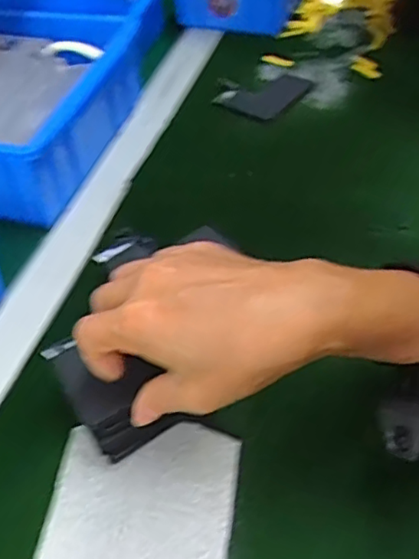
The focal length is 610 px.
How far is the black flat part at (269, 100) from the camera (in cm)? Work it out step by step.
Endpoints: (213, 100), (311, 89)
True size ≈ 10.1 cm
Apparent size = √((311 − 213)² + (100 − 89)²) = 99 px
Distance from the camera = focal length × true size ÷ apparent size = 610 × 10.1 ÷ 99 = 62.2 cm
